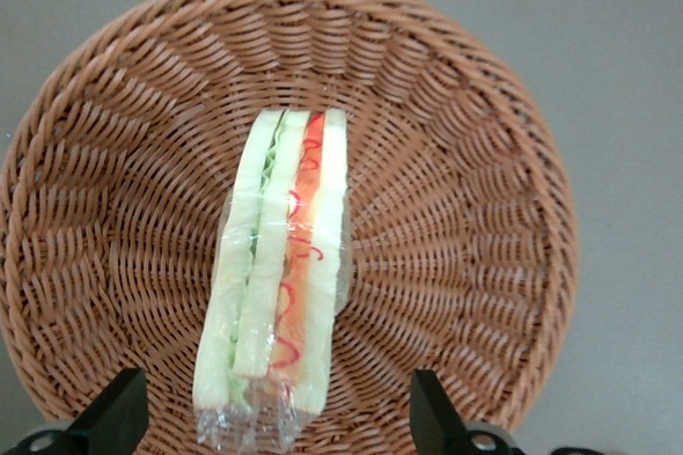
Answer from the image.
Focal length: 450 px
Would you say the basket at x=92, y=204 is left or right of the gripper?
left

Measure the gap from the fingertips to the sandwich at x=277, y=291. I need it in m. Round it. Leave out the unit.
0.03

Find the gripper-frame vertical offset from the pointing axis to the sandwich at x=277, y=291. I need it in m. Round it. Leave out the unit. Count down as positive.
-0.03

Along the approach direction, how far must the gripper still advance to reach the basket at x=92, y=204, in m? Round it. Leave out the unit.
0.09

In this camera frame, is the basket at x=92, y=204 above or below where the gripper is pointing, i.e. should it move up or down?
up

